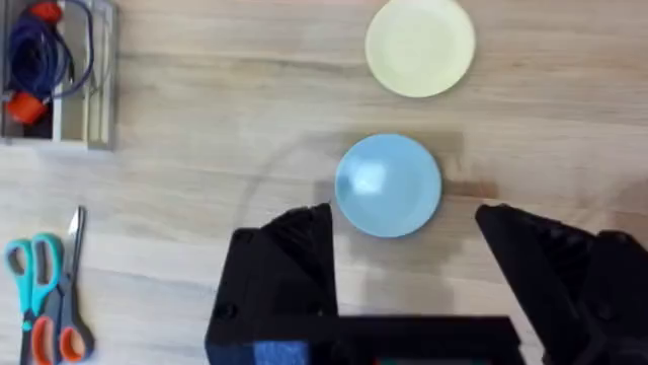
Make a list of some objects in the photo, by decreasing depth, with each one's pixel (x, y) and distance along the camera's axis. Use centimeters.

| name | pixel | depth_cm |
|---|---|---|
| teal-handled scissors | [34, 264] | 46.8 |
| orange-handled scissors | [60, 321] | 46.8 |
| gray storage box | [85, 119] | 45.1 |
| dark blue cable | [39, 59] | 42.9 |
| light blue plate | [388, 185] | 41.3 |
| pale yellow plate | [414, 48] | 40.6 |

